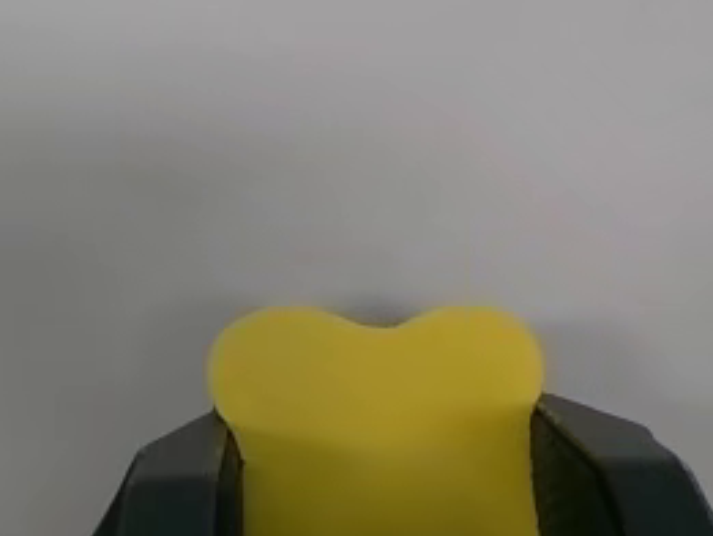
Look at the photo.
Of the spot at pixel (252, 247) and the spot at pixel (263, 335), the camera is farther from the spot at pixel (252, 247).
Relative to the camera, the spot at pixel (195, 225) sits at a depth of thirteen centimetres.
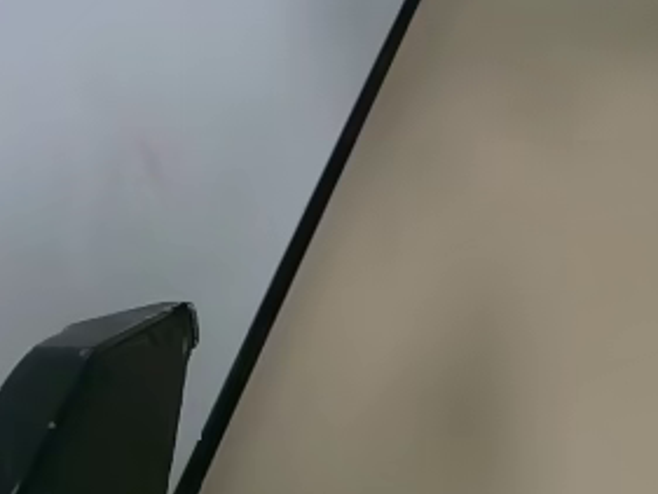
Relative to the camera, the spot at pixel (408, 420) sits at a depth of twenty centimetres.
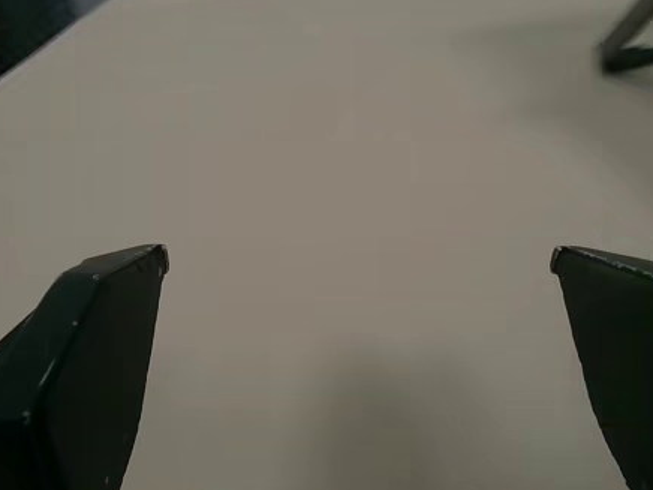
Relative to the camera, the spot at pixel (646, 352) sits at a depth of eight centimetres.
